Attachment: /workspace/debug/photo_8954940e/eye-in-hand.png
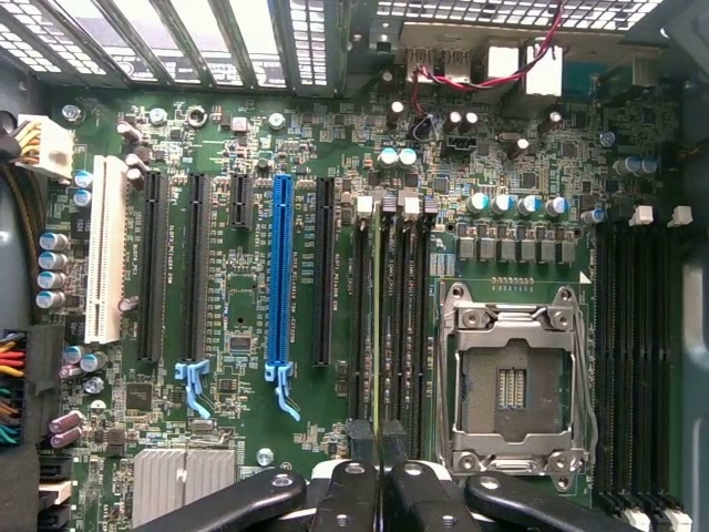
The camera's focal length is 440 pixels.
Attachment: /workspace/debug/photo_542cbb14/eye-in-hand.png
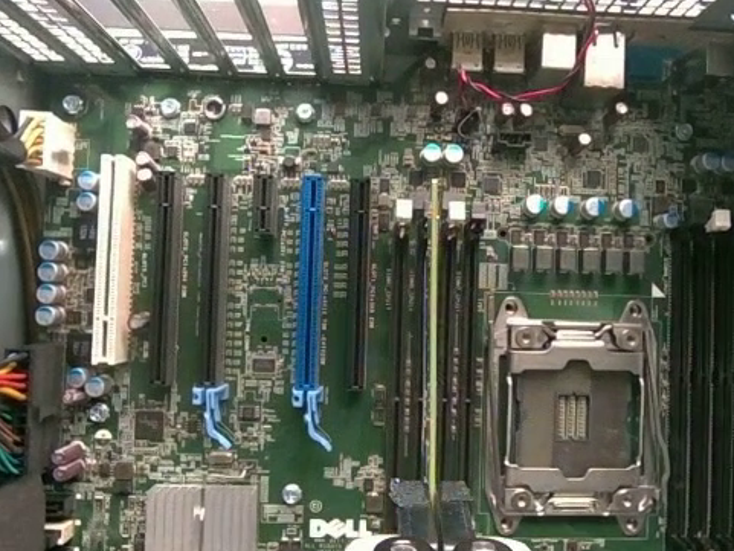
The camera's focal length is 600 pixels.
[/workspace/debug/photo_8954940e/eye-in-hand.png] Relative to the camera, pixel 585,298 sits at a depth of 22.4 cm.
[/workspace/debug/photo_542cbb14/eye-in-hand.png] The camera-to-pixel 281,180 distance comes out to 26.6 cm.
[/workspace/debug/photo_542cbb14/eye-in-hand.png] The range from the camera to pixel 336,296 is 26.4 cm.
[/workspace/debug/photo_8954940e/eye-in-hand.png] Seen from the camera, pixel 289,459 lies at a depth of 21.3 cm.
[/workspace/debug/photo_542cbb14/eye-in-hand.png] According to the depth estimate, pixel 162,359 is 25.4 cm from the camera.
